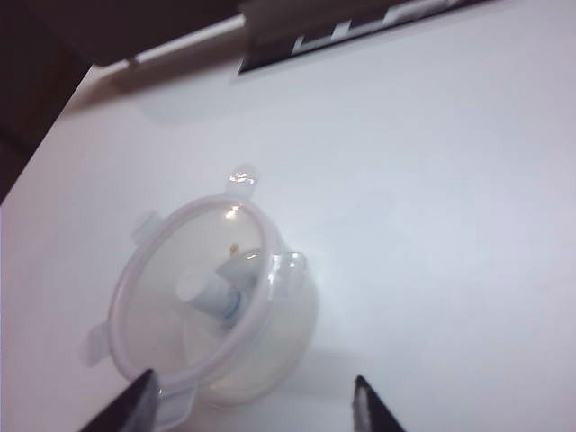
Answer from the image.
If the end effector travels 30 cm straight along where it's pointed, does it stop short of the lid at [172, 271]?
No.
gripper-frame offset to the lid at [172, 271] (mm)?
Shift 103 mm left, 152 mm down and 220 mm forward.
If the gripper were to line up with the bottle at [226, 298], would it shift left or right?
Confirmed: left.
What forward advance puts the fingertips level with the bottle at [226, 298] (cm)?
Approximately 19.3 cm.
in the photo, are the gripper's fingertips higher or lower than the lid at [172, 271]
The gripper's fingertips are lower in the photo.
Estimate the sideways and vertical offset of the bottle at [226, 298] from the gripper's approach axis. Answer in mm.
Go 51 mm left and 158 mm down.
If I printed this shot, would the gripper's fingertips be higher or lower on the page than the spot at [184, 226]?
The gripper's fingertips are lower in the shot.
